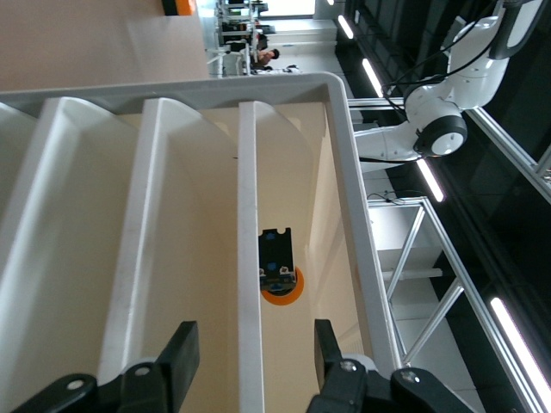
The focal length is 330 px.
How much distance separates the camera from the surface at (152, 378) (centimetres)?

10.9

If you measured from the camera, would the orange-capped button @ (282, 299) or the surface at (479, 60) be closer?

orange-capped button @ (282, 299)

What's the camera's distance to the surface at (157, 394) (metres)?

0.096

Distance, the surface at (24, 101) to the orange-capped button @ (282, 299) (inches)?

9.4

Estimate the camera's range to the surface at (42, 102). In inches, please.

9.5

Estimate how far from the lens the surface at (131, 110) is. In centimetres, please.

24.6

